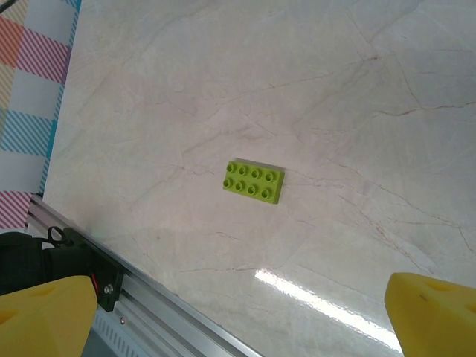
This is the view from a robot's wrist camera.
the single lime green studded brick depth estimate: 11 inches
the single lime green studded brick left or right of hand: right
